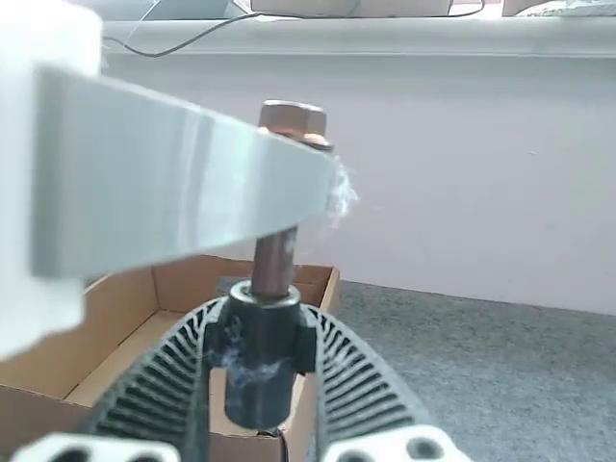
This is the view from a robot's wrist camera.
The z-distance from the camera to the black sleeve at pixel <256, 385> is 11 centimeters.
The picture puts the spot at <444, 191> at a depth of 43 centimeters.
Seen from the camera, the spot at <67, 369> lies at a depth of 30 centimeters.
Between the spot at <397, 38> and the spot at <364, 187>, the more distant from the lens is the spot at <364, 187>.
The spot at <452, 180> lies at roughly 42 centimeters from the camera.
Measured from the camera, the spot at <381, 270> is 48 centimeters away.
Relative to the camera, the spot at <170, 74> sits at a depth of 47 centimeters.
